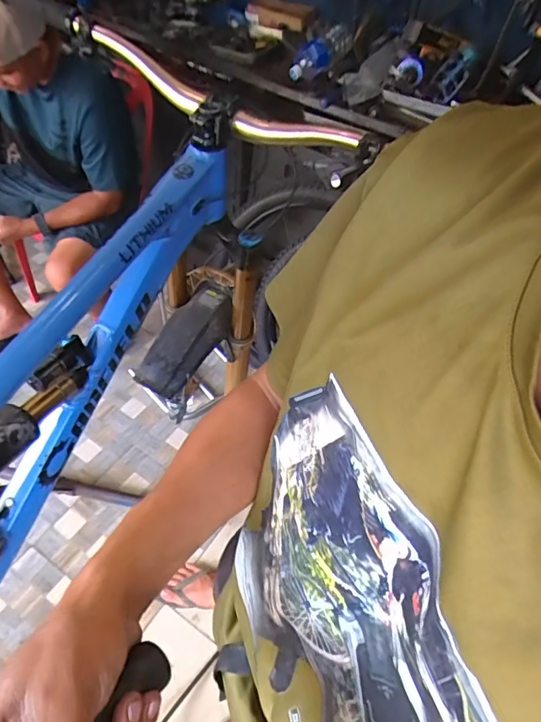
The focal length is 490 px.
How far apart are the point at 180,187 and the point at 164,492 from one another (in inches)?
16.57

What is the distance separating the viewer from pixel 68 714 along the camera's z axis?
0.775ft

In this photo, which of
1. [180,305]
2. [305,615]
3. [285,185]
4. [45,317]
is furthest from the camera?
[285,185]

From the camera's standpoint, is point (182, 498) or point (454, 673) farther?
point (182, 498)

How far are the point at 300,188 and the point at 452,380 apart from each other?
135.6 centimetres

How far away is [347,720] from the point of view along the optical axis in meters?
0.308

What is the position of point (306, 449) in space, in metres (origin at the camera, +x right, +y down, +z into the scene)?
(0.023, 0.057, 0.314)

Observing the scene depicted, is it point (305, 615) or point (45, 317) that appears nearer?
point (305, 615)

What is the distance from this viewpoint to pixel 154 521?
0.337 metres

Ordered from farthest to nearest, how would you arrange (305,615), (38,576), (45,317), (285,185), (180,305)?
(285,185) → (38,576) → (180,305) → (45,317) → (305,615)

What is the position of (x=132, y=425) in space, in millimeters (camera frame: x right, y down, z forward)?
(-455, 212, 1605)

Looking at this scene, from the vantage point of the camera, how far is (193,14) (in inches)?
64.15

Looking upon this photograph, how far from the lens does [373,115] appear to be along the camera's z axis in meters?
1.258

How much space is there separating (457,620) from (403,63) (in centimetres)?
136.0

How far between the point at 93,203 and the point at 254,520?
1.249 meters

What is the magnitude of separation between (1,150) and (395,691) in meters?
2.405

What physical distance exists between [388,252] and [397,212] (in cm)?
2.1

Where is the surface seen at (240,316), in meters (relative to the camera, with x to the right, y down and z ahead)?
(-0.055, -0.081, 0.891)

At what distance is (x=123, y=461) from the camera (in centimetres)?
154.0

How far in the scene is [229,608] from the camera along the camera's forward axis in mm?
514

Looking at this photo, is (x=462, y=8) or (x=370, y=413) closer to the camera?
(x=370, y=413)

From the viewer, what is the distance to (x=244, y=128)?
0.648 meters

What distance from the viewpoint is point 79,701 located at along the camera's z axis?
244 mm
